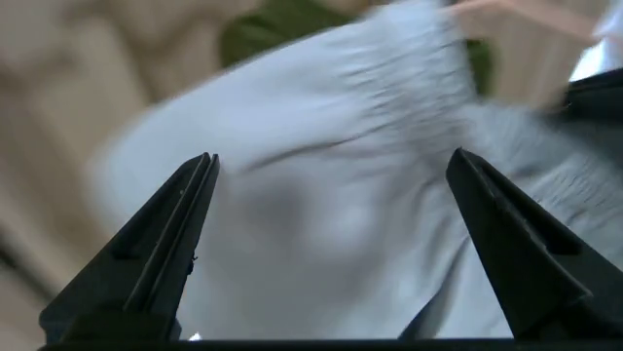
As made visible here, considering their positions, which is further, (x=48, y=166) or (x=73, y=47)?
(x=48, y=166)

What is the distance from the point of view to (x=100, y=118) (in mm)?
566

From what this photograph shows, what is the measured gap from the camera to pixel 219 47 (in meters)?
0.514

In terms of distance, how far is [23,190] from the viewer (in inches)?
21.80

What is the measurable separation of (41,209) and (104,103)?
27.4 cm

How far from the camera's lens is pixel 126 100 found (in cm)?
48.4

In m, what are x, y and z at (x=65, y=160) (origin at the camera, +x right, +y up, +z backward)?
(-0.462, 0.030, -0.606)

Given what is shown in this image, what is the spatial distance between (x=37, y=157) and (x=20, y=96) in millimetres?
107

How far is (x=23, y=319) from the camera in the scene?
72.7 centimetres

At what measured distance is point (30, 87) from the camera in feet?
1.709

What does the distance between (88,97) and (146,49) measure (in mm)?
128

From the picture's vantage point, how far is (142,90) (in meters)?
0.489

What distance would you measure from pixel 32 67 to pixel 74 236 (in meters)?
0.340

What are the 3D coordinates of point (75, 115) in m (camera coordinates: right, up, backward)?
(-0.409, 0.107, -0.560)

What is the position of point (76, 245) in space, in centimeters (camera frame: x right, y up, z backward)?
(-48.5, -14.6, -66.6)

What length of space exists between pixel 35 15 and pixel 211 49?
0.789 feet

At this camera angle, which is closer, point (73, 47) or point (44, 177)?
point (73, 47)

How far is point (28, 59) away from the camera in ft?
1.614

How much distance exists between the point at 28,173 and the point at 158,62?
297mm

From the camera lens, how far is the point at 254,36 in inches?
18.84
